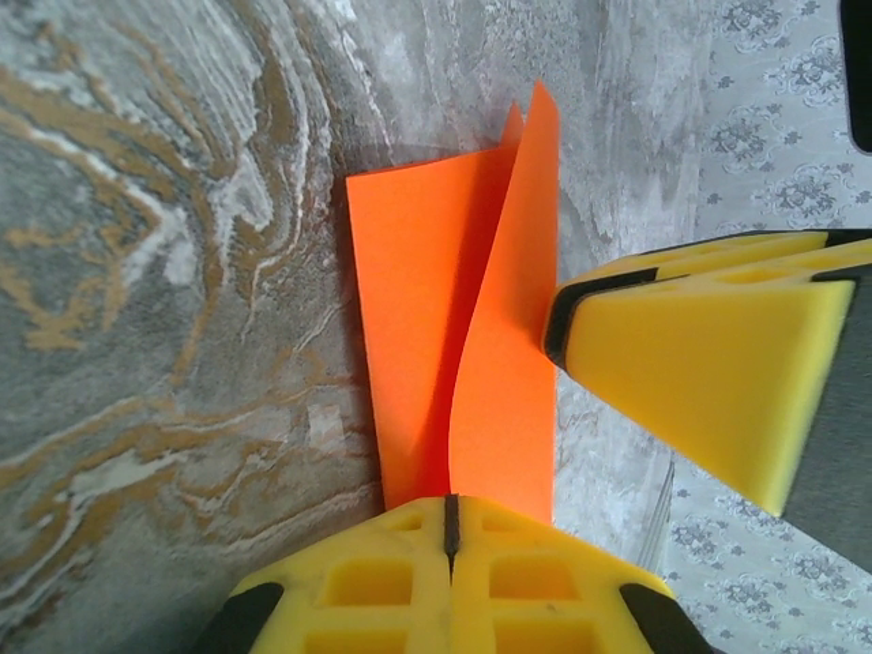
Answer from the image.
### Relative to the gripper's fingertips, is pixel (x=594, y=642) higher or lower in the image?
lower

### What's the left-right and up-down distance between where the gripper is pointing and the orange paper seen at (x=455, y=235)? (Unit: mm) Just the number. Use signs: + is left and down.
(-1, -45)

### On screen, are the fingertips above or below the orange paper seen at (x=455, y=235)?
below

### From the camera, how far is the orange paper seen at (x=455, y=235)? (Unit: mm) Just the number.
96

